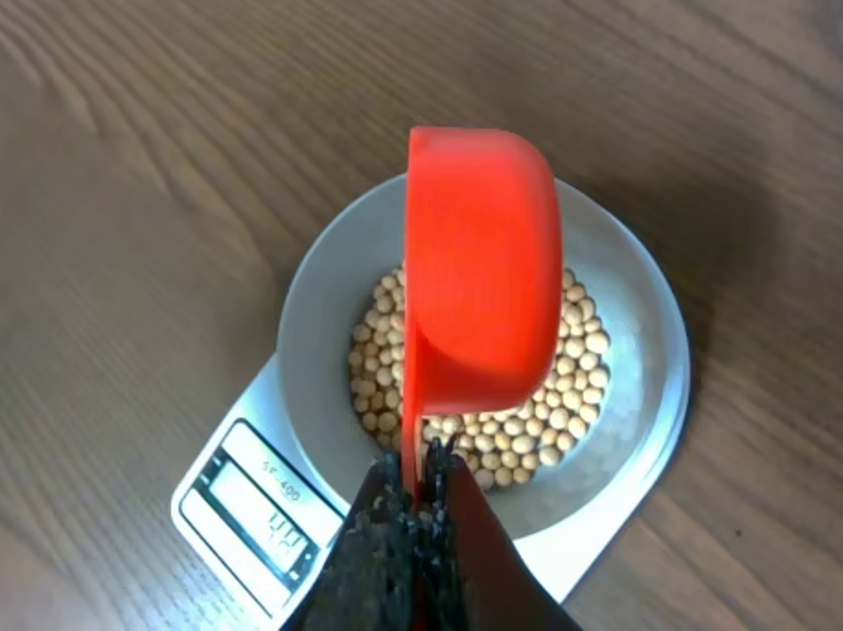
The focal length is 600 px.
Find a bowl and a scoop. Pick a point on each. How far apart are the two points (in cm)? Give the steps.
Bowl: at (356, 252), depth: about 21.3 cm
Scoop: at (483, 241), depth: about 9.6 cm
Offset across the image: about 3.0 cm
Depth offset = 21.3 - 9.6 = 11.7 cm
Total distance = sqrt(offset across the image^2 + depth offset^2) = sqrt(3.0^2 + 11.7^2) = 12.1 cm
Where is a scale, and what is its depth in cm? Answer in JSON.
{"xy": [256, 512], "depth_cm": 25.7}
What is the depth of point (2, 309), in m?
0.344
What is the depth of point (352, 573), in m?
0.066
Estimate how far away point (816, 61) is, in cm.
25.2
